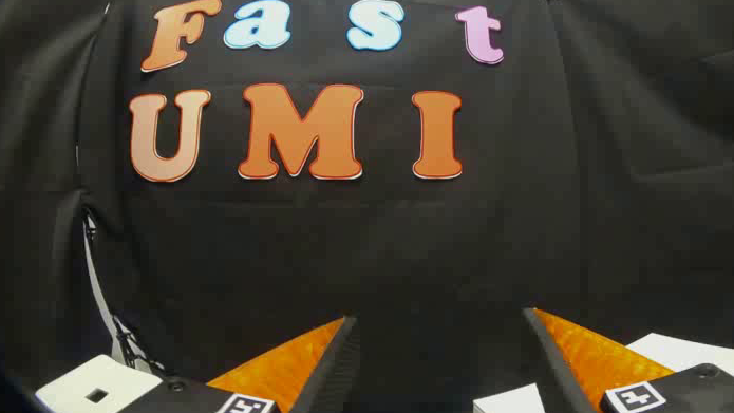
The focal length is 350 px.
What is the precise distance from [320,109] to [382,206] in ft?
1.348

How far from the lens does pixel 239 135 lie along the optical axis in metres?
1.051

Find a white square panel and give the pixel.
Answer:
(94, 390)

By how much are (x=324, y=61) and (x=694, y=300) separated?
159.2 centimetres

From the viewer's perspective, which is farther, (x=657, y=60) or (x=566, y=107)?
(x=566, y=107)

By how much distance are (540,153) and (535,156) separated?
2.4 cm

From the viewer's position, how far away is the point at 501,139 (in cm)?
114.3

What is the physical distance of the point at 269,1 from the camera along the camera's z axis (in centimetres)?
103.8

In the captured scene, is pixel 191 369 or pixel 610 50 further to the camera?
pixel 191 369

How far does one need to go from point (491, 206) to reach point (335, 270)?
587 mm

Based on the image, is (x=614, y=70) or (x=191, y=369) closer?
(x=614, y=70)

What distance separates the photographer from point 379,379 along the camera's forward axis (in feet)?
3.788

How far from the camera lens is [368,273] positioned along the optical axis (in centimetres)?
111.4

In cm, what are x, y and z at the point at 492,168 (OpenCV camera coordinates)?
(43.5, -15.0, 114.3)

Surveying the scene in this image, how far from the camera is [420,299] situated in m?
1.135

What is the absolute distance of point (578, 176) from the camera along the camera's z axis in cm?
114.3

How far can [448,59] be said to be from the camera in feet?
3.669

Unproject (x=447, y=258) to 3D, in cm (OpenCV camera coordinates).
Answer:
(26.5, 20.4, 113.7)
